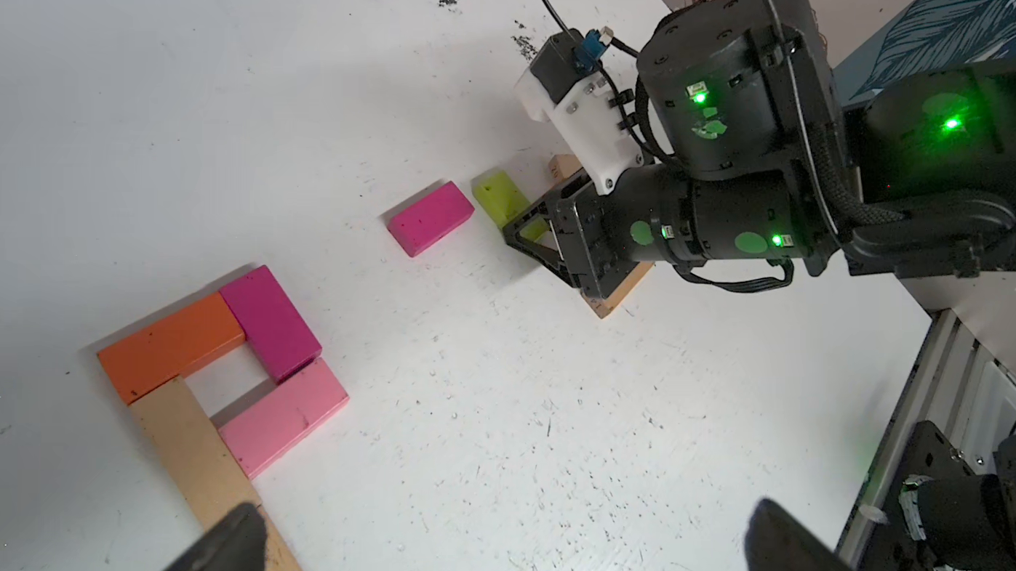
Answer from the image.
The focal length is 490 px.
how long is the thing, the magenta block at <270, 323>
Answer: about 61 millimeters
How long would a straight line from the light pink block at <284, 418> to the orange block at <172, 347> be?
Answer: about 68 millimeters
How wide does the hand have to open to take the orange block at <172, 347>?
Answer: about 33 millimeters
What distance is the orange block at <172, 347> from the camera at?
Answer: about 256 millimeters
